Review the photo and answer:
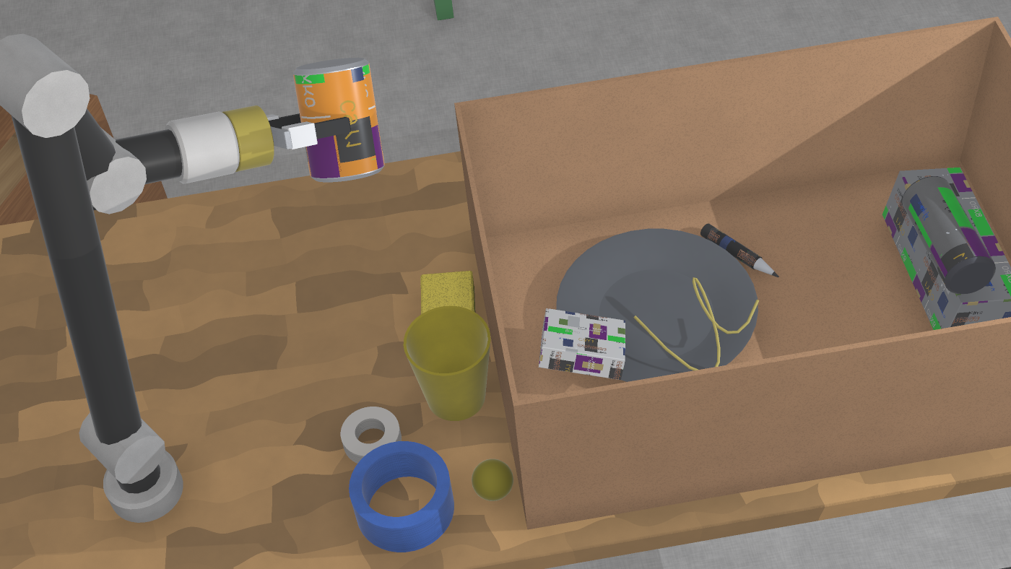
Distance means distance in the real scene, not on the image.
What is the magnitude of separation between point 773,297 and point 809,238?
0.329 ft

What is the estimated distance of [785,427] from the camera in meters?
1.38

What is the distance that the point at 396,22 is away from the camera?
3.21m

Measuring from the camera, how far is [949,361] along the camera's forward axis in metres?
1.33

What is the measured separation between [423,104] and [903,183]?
1585 mm

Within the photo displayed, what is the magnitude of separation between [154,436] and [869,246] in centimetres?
82.3

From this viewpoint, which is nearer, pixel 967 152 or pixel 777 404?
pixel 777 404

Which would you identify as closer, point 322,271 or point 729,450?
point 729,450

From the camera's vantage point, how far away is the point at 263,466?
1.52m

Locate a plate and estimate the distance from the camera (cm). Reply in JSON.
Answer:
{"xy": [664, 298], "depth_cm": 161.7}

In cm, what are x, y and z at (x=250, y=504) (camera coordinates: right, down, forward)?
(-26.5, 22.9, 149.0)

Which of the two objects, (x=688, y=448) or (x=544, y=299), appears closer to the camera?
(x=688, y=448)

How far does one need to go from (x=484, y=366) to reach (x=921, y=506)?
1153 millimetres

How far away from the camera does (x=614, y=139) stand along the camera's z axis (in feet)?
5.27

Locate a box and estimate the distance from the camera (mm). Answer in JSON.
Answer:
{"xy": [583, 344], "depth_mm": 1514}

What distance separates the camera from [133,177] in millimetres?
1288

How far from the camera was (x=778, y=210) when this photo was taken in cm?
169.4

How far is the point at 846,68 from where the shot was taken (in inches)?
62.12

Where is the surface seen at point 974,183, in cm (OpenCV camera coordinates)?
(55.3, -12.0, 169.1)
